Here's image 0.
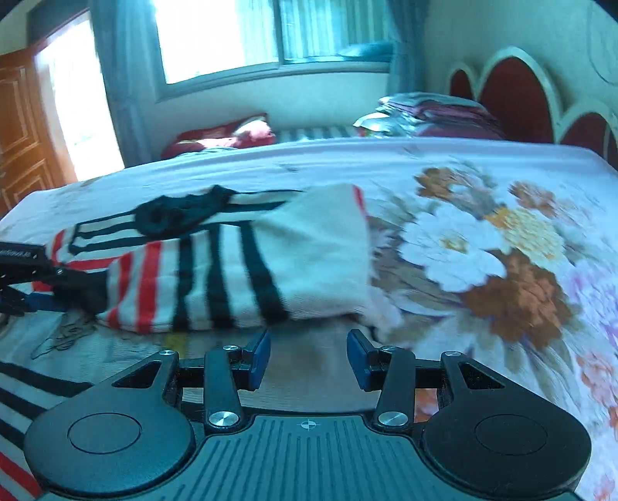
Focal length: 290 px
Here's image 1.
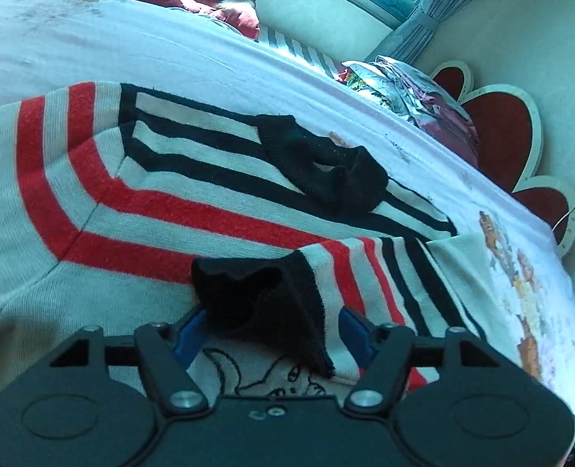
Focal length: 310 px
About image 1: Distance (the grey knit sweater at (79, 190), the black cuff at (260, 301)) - 11.8 centimetres
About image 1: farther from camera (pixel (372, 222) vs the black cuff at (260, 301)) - Pixel (372, 222)
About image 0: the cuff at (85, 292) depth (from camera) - 22.9 centimetres
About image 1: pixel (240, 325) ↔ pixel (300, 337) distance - 3.3 centimetres
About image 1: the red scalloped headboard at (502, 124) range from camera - 121.9 centimetres
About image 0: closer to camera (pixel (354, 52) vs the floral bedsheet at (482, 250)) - The floral bedsheet at (482, 250)
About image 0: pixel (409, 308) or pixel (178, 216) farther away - Pixel (178, 216)
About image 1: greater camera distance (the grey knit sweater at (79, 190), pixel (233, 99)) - Pixel (233, 99)
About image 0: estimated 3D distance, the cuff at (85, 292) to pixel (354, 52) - 209.0 centimetres
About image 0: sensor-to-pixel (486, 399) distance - 5.7 centimetres
